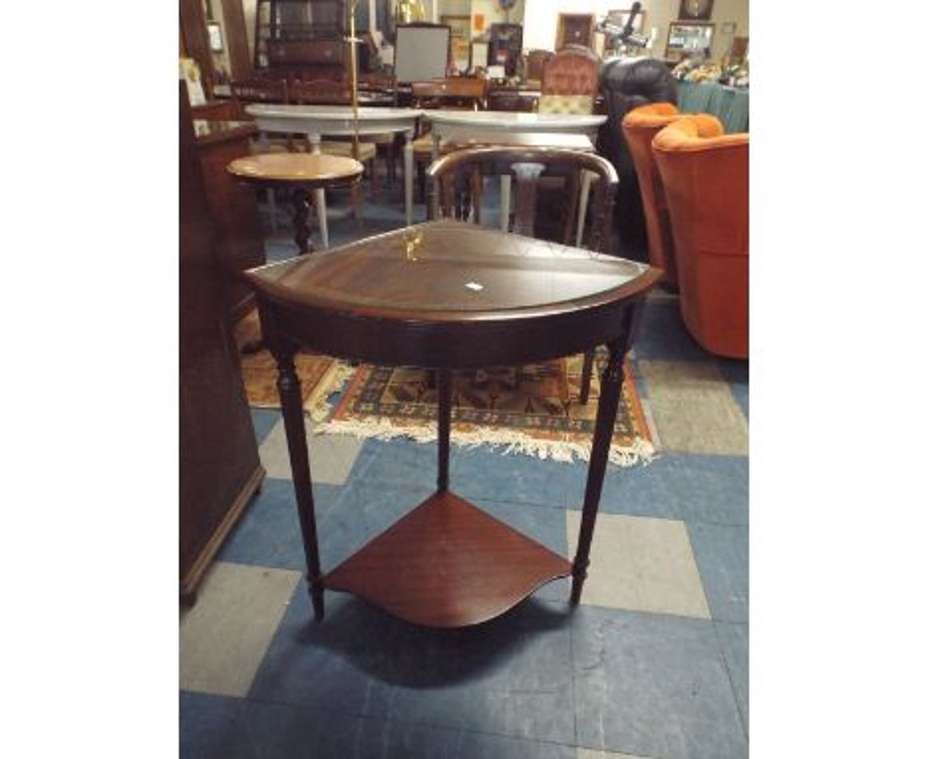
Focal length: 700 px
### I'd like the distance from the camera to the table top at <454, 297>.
1123 mm

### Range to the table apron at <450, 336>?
1074 mm

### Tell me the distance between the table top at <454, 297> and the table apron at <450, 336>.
83 mm

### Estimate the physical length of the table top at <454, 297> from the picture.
634 mm

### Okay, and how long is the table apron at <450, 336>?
551 mm

